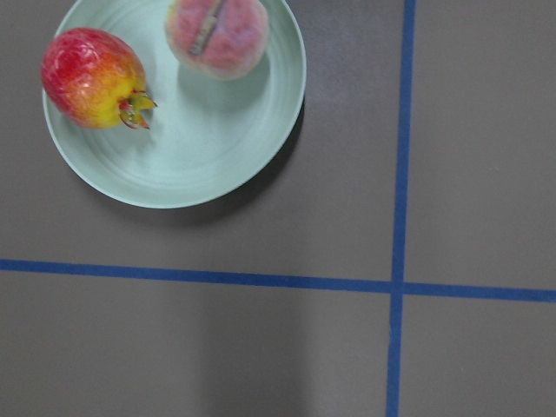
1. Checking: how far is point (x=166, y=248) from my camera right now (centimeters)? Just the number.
35.8
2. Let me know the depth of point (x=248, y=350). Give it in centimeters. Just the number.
34.5
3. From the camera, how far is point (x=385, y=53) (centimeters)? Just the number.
35.6
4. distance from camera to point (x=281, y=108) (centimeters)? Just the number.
34.7
